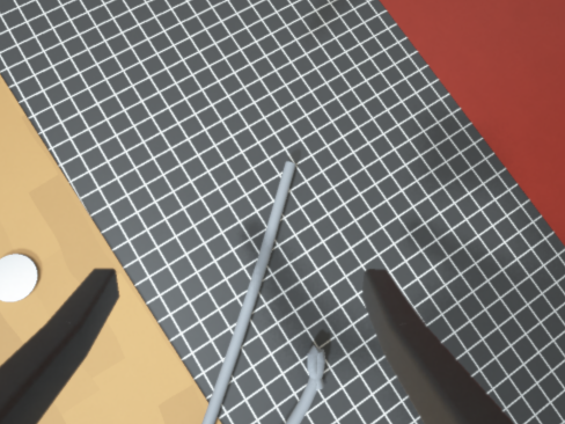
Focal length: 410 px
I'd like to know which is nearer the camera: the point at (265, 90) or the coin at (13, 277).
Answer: The coin at (13, 277), I think.
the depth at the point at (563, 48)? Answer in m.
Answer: Roughly 1.143 metres.
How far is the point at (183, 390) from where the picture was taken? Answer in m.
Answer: Approximately 0.182 metres.
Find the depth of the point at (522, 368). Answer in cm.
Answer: Looks like 20.5 centimetres.
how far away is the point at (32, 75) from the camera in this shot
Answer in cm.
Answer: The camera is 19.7 centimetres from the point at (32, 75).
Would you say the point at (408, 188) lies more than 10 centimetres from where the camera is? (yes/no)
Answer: Yes.
